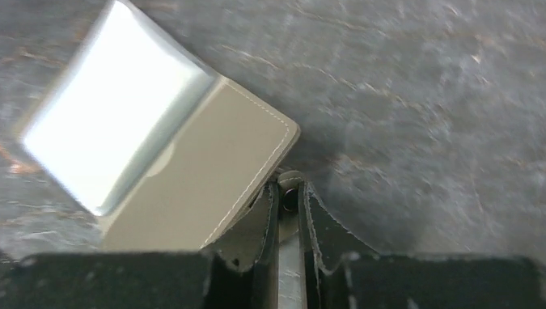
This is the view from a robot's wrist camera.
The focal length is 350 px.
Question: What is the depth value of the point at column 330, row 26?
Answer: 0.186 m

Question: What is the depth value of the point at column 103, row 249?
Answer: 0.189 m

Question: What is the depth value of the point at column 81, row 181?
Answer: 0.184 m

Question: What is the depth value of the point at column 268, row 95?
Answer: 0.187 m

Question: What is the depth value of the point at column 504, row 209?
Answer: 0.144 m

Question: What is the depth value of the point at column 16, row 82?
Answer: 0.238 m

